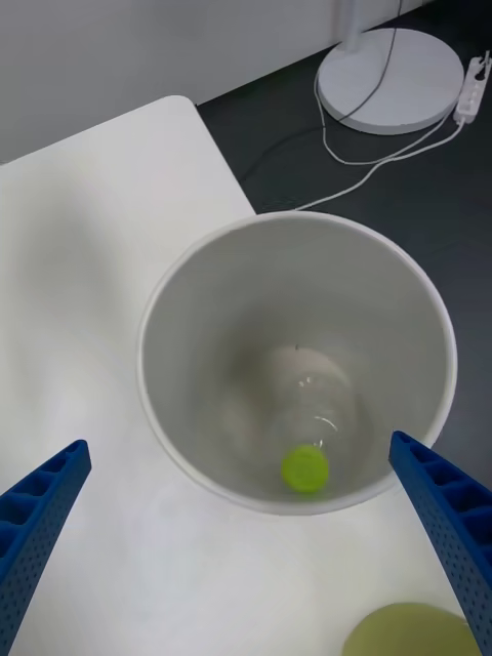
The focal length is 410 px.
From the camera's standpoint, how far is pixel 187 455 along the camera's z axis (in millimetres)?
256

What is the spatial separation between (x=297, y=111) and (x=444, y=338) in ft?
5.64

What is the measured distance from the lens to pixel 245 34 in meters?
1.57

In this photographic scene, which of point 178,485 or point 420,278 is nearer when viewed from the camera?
point 420,278

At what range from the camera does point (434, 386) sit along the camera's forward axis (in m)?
0.26

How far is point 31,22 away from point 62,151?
0.91 meters

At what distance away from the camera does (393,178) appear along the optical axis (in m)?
1.49

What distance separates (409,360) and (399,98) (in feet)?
5.45

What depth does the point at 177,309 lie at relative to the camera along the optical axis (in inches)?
12.34

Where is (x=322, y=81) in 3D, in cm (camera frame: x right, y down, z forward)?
(33.7, -104.7, 166.9)

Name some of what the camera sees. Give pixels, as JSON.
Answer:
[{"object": "bottle", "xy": [304, 452]}]

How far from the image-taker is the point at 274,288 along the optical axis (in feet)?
1.25

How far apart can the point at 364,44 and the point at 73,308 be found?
1.85 meters

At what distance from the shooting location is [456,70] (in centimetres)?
159.4

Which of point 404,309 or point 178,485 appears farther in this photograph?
point 178,485

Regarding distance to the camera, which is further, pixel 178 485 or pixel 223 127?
pixel 223 127

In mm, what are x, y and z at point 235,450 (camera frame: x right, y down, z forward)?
(-7, 124, 418)

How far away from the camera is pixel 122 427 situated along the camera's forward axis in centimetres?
49.3
